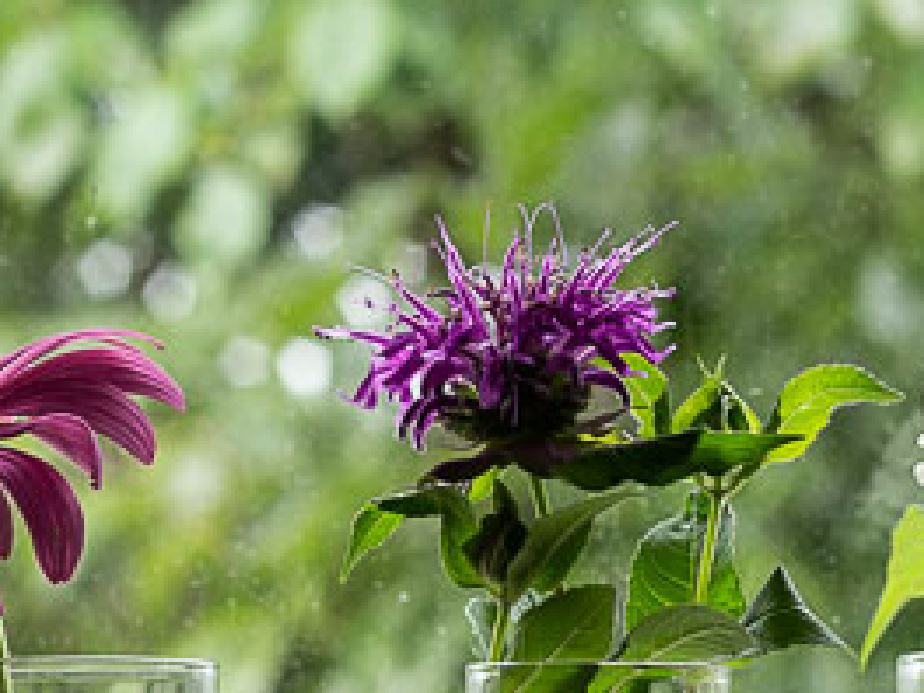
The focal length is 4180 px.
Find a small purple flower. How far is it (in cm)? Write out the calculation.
Position in the image: (512, 348)
Edges: (358, 404), (663, 292)
Apparent size = √((663 - 358)² + (404 - 292)²) = 325 px
Physical size ≈ 6.6 cm
Depth = focal length · physical size / apparent size = 4180 · 6.6 / 325 = 84.9 cm
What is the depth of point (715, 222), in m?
1.002
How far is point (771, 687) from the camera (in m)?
0.993
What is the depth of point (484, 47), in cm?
100.7
